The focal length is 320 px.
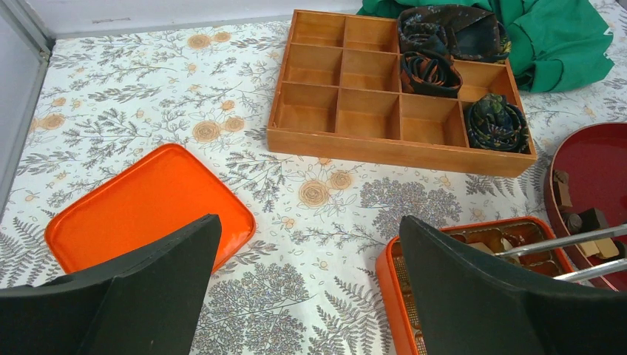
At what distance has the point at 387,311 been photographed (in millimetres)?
335

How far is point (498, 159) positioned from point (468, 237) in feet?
0.405

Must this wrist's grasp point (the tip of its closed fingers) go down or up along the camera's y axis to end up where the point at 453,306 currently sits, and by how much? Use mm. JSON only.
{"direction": "down", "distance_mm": 19}

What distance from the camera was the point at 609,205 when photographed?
0.417m

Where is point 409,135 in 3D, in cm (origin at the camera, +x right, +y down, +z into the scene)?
(13.8, -6.6, 46.3)

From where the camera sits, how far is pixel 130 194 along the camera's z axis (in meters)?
0.398

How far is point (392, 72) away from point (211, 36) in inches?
12.75

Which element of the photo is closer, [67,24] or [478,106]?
[478,106]

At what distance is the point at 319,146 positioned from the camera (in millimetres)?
419

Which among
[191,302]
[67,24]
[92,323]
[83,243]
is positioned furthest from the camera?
[67,24]

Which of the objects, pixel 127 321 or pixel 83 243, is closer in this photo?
pixel 127 321

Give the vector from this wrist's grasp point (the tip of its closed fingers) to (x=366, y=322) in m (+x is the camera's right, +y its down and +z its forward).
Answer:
(0.057, 0.132, 0.189)

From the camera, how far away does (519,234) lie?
36.5 cm

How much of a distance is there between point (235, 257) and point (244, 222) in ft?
0.141

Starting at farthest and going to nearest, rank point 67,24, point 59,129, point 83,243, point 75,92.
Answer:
point 67,24 → point 75,92 → point 59,129 → point 83,243

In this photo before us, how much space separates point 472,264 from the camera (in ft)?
0.288

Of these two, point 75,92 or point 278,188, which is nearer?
point 278,188

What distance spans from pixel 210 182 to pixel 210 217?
11.23 inches

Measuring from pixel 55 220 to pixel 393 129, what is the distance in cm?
43.7

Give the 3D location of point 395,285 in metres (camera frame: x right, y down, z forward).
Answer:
(0.078, 0.101, 0.304)

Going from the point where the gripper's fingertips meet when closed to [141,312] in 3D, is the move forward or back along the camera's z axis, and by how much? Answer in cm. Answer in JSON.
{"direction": "back", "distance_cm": 6.7}

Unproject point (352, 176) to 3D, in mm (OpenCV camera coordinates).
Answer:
(50, -6, 428)

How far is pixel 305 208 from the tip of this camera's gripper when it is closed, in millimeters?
253

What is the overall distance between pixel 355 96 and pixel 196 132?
0.233 m

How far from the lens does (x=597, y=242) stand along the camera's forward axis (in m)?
0.373

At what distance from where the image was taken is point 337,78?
0.512m

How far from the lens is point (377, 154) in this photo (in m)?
0.424
